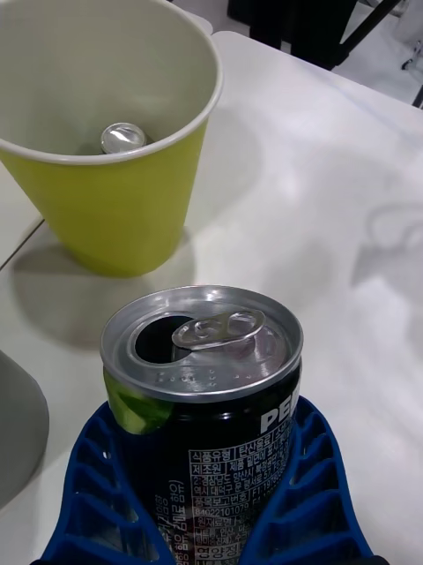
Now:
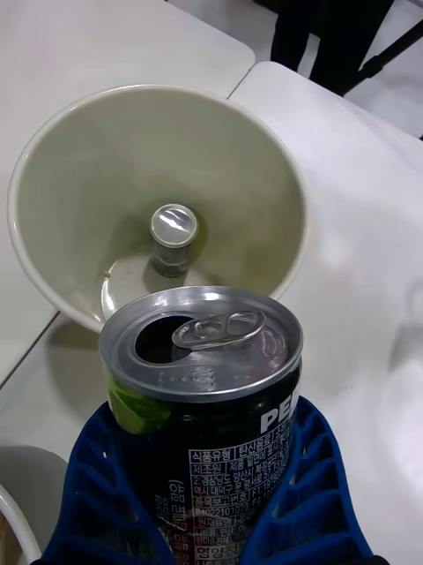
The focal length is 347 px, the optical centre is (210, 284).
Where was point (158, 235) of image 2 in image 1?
[108, 148]
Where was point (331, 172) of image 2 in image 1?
[289, 119]
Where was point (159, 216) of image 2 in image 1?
[110, 133]
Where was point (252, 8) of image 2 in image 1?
[230, 21]
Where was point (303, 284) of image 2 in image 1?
[264, 215]
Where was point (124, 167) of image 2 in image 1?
[72, 83]
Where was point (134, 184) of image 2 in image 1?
[86, 107]
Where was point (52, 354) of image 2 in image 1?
[19, 281]
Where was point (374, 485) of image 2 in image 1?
[341, 392]
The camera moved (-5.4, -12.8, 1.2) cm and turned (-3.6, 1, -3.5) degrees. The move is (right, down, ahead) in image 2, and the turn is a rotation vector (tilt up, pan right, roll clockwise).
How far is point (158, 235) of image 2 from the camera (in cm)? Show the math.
Match in image 1: (108, 148)
Lens distortion: small
Corrected for the turn = (108, 148) rotated by (3.6, -1, 3.5) degrees = (108, 115)
Disparity in y = 115 - 235 = -120 px
Pixels from centre = 115 - 284 = -169 px
Depth = (focal length * move down - pixels from centre * move ahead) / disparity = (347 * (-12.8) - (-169) * 1.2) / (-120) = (-4441.6 - (-202.8)) / (-120) = -4238.8 / (-120) = 35.3 cm
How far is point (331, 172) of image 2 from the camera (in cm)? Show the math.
Match in image 1: (289, 119)
Lens distortion: small
Corrected for the turn = (289, 119) rotated by (3.6, -1, 3.5) degrees = (296, 97)
Disparity in y = 97 - 172 = -75 px
Pixels from centre = 97 - 284 = -187 px
Depth = (focal length * move down - pixels from centre * move ahead) / disparity = (347 * (-12.8) - (-187) * 1.2) / (-75) = (-4441.6 - (-224.4)) / (-75) = -4217.2 / (-75) = 56.2 cm
